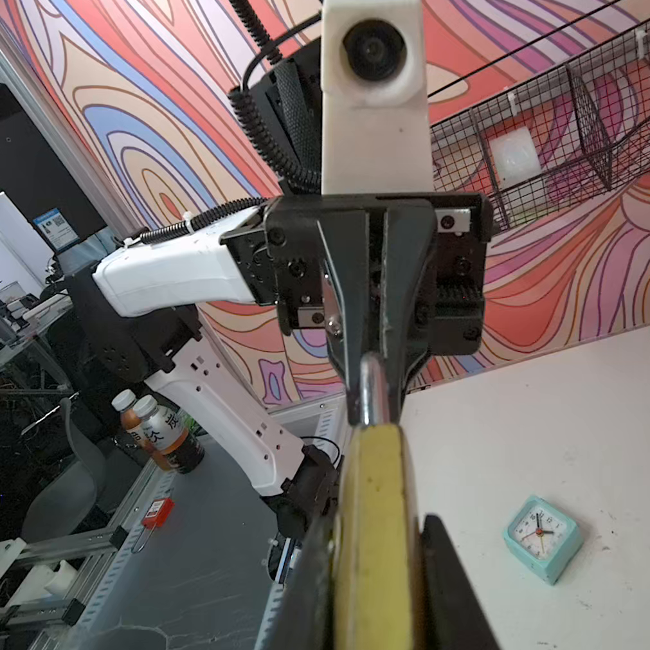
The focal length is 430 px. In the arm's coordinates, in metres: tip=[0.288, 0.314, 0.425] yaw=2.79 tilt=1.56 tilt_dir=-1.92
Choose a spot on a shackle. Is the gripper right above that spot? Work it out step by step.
Shackle: at (371, 391)
Going straight down, the gripper lands at: (366, 541)
Offset right in the picture: about 0.007 m
Offset up in the picture: about 0.028 m
Picture right, in the arm's axes = (cos(yaw), sin(yaw)) = (cos(2.79), sin(2.79)) = (-0.939, 0.344)
Picture up, in the arm's axes = (-sin(yaw), cos(yaw)) = (-0.344, -0.939)
Move = offset right * picture right + offset up * picture up = 0.007 * (-0.939, 0.344) + 0.028 * (-0.344, -0.939) = (-0.016, -0.024) m
New position = tip + move = (0.288, 0.314) + (-0.016, -0.024) = (0.272, 0.290) m
Distance to move = sqrt((-0.016)^2 + (-0.024)^2) = 0.029 m
Lined up (within 0.02 m)? 0.029 >= 0.02, so no
